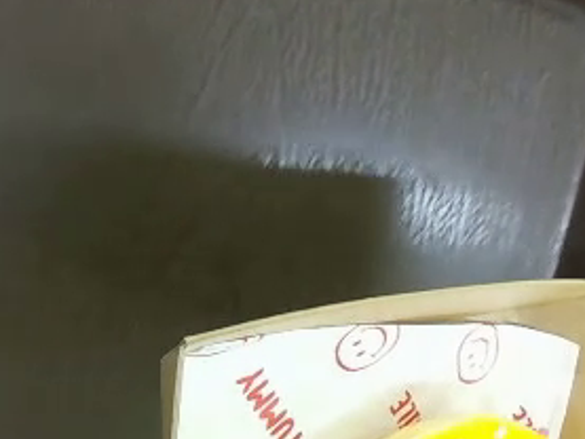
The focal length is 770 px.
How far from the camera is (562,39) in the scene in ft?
0.906

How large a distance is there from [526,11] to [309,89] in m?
0.089

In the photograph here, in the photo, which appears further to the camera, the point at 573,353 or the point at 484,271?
the point at 484,271

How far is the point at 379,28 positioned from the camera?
26.4 cm

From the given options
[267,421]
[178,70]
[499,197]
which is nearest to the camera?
[267,421]

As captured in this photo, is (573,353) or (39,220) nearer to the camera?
(573,353)

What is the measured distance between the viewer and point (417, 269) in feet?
0.926

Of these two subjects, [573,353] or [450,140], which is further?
[450,140]

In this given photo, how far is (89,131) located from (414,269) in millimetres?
127

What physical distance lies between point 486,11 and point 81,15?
0.471 feet

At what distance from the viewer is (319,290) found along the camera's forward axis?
0.278 metres

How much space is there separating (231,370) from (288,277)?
0.126m

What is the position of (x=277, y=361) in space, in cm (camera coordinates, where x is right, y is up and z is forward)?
(-0.3, -2.9, 15.4)

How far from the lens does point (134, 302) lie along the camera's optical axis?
26.7cm

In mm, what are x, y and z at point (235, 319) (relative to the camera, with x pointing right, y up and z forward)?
(-20, -36, 274)

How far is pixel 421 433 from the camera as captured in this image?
0.526ft

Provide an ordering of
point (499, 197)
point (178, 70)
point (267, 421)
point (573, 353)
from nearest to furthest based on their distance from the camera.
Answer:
point (267, 421) < point (573, 353) < point (178, 70) < point (499, 197)

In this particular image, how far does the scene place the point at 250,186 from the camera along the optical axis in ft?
0.874

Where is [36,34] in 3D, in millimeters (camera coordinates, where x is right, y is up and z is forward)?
(-85, 65, 245)

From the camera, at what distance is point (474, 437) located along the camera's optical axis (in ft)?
0.534

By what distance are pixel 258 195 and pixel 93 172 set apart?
0.058 m

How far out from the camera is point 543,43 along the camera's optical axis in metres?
0.275

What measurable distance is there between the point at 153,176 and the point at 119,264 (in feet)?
0.111
